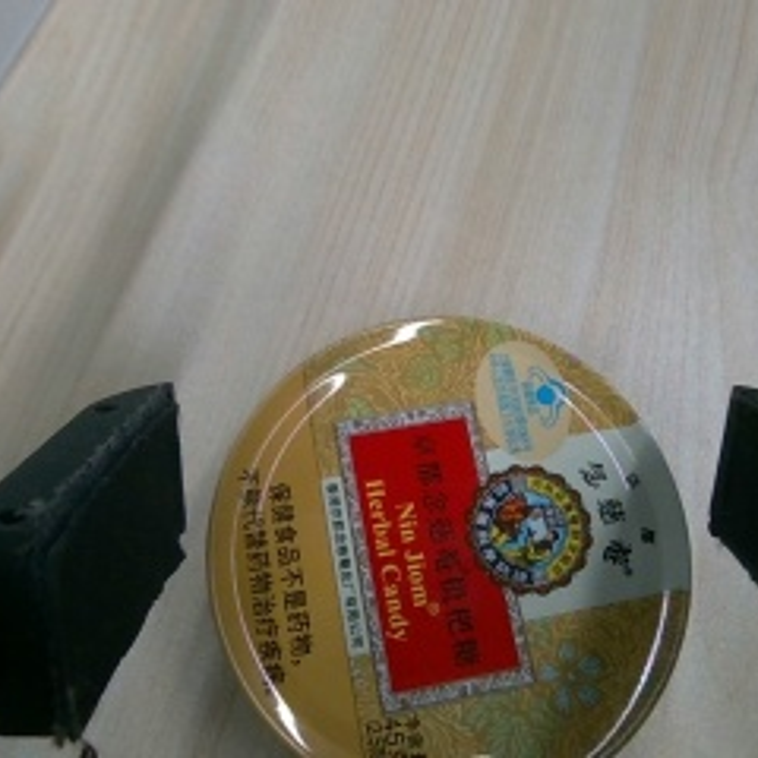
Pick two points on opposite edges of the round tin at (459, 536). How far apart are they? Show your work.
Real size: about 7.0 cm
Endpoints: (210, 536), (686, 536)
Size in pixels = 686 - 210 = 476 px
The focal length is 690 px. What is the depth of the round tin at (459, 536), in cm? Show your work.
Distance from the camera = focal length * real size / size in pixels = 690 * 7.0 / 476 = 10.1 cm
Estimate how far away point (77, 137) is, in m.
0.144
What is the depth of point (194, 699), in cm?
11.2
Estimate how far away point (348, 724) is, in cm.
9.1
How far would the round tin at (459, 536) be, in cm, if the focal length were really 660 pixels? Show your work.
Distance from the camera = focal length * real size / size in pixels = 660 * 7.0 / 476 = 9.7 cm
